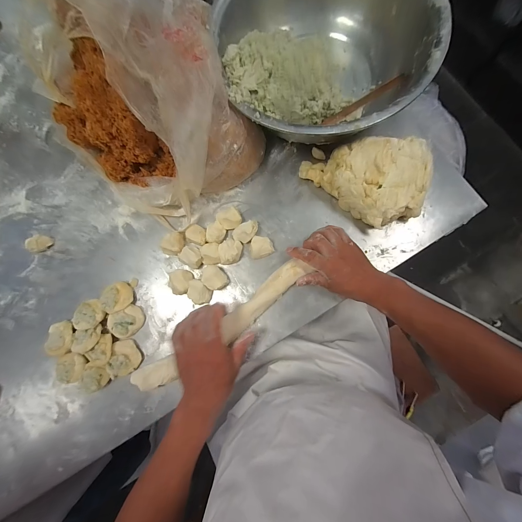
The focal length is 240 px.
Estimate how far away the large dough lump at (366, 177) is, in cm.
43.5
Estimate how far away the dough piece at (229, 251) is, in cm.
46.6
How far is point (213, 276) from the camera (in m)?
0.44
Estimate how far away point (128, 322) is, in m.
0.44
